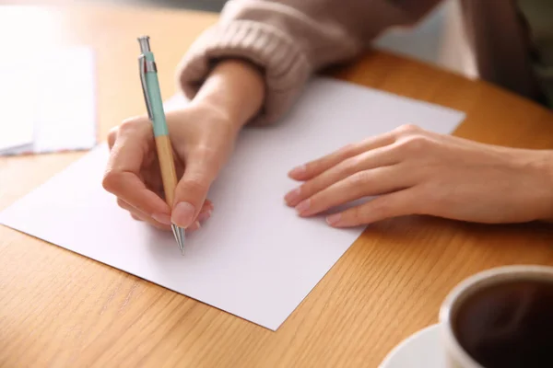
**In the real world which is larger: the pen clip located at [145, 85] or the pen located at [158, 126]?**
pen

